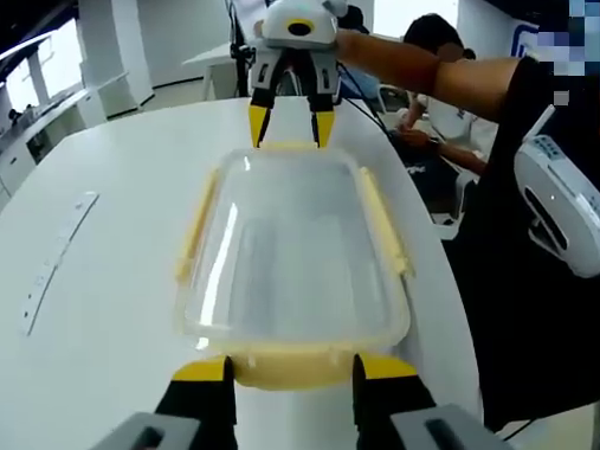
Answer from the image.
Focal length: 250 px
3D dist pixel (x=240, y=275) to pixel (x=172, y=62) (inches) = 196.4
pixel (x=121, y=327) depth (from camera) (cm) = 19.9
